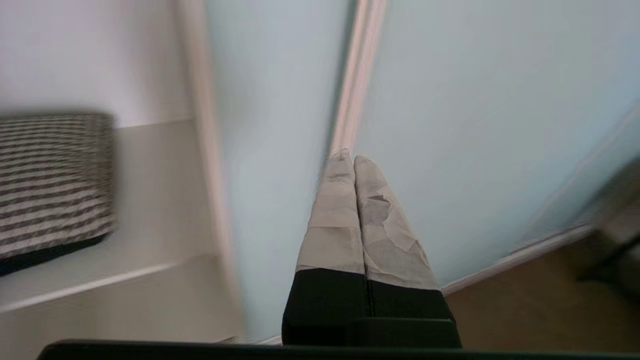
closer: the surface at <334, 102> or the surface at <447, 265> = the surface at <334, 102>
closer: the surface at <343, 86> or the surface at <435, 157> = the surface at <343, 86>
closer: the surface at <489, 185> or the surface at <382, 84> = the surface at <382, 84>
